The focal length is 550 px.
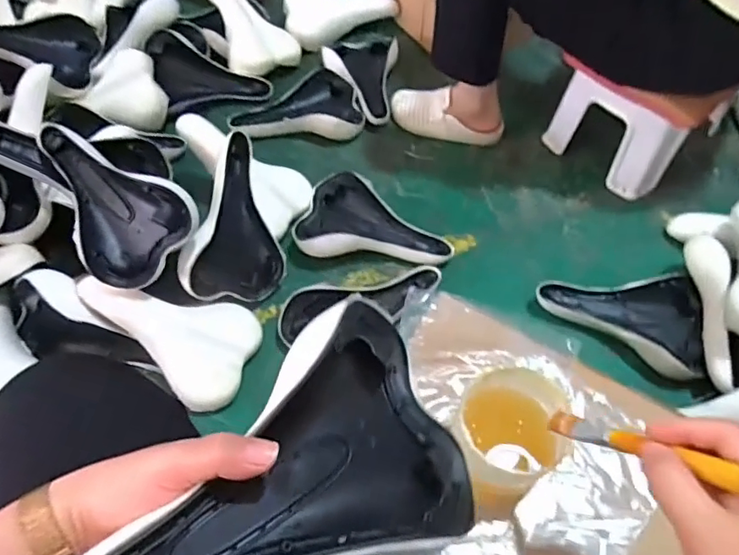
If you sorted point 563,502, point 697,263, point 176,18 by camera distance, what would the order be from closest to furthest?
point 563,502 → point 697,263 → point 176,18

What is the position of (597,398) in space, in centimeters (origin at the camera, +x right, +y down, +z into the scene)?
(22.8, 12.1, 54.7)

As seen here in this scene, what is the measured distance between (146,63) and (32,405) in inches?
31.68

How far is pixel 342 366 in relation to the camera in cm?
36.5

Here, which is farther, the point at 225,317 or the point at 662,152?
the point at 662,152

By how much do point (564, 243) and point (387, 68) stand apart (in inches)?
20.18

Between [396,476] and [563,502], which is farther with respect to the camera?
[563,502]

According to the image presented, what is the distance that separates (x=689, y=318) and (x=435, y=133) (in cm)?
55.0

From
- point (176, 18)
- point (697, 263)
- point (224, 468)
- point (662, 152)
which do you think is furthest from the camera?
point (176, 18)

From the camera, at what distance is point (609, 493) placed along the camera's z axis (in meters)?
0.502

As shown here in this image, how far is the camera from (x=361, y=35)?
1223 mm

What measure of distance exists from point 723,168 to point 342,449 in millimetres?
1017

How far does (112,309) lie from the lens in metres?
0.746

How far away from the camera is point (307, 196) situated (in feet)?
3.127

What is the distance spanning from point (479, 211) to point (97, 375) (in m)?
0.698

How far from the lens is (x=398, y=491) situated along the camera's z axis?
1.180ft

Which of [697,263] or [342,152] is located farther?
[342,152]

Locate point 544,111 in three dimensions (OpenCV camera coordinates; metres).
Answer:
(0.344, -0.326, 1.075)

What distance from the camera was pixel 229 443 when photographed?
285 millimetres

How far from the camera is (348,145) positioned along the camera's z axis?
1063 mm

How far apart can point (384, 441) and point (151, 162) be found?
2.131 feet

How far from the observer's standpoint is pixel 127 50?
1037 millimetres

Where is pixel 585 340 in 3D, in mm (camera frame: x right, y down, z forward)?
(327, 95, 830)
